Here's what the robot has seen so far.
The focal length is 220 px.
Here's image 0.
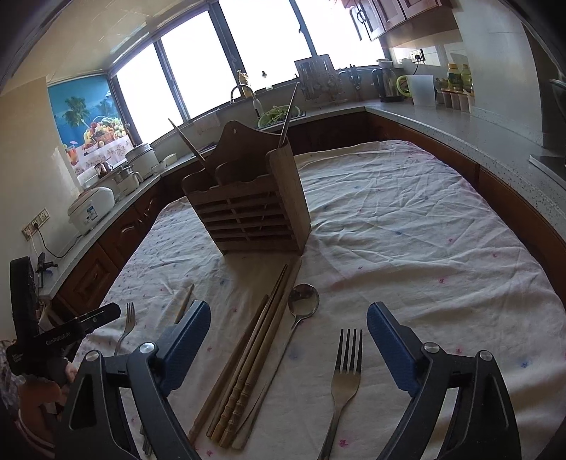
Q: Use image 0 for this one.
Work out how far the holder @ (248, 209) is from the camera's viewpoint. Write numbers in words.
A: Twenty-seven centimetres
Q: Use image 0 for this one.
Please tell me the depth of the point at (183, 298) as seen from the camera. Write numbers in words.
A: Twenty-nine centimetres
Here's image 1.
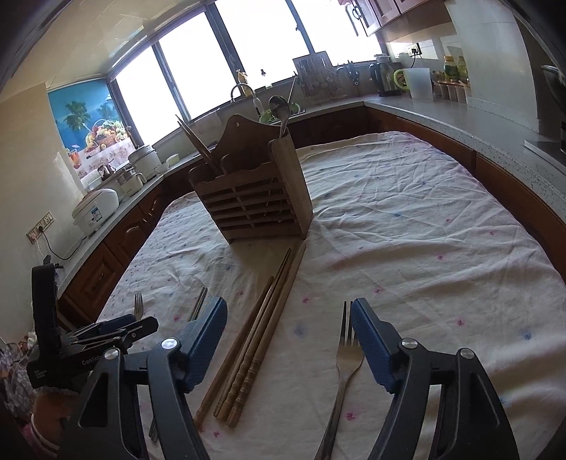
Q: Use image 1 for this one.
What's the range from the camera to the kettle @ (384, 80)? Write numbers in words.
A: Ninety-three centimetres
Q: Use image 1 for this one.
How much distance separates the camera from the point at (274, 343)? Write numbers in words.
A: Nineteen centimetres
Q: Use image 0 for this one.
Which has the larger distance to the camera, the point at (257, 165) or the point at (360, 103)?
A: The point at (360, 103)
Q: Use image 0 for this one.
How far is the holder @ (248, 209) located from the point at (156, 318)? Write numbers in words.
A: Twenty-two centimetres
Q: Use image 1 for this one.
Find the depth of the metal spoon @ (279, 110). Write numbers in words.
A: Twenty-three centimetres
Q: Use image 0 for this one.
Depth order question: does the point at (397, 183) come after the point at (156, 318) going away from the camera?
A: Yes
